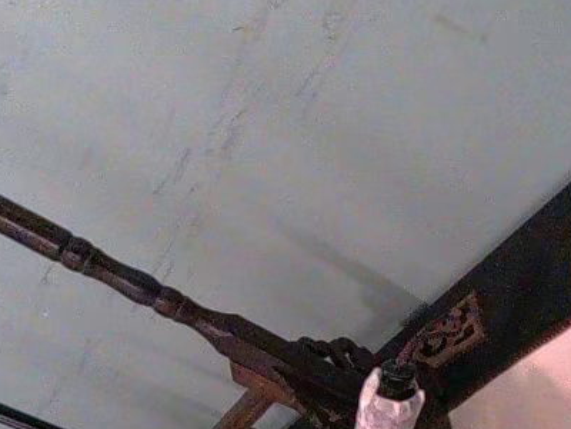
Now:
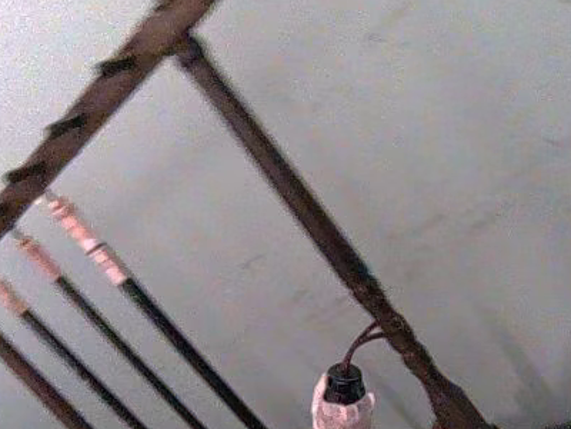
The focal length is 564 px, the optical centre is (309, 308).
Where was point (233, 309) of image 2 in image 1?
[61, 331]
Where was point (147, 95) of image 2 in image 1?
out of view
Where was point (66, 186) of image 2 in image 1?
out of view
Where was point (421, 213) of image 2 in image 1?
[169, 156]
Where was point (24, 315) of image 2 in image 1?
out of view
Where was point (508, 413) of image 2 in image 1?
[366, 320]
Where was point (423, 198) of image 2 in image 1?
[161, 140]
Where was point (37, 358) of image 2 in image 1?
out of view
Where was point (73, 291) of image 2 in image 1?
out of view
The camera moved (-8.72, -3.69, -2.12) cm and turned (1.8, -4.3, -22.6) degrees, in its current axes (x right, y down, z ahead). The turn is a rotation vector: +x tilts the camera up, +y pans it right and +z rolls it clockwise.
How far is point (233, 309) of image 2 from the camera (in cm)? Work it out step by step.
Same point in image 1: (61, 331)
Lens distortion: small
Without the rotation = (61, 331) rotated by (-1.8, 4.3, 22.6) degrees = (116, 261)
Disparity in x = 116 − 233 = -117 px
Pixels from centre = 116 − 309 = -193 px
Depth = (focal length × move right − pixels from centre × move ahead) / disparity = (564 × (-8.72) − (-193) × (-2.12)) / (-117) = (-4918.08 − 409.16) / (-117) = -5327.24 / (-117) = 45.5 cm
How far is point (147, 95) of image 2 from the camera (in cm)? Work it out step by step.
Same point in image 1: out of view, so can't triangulate
Estimated depth ≈ 36.3 cm
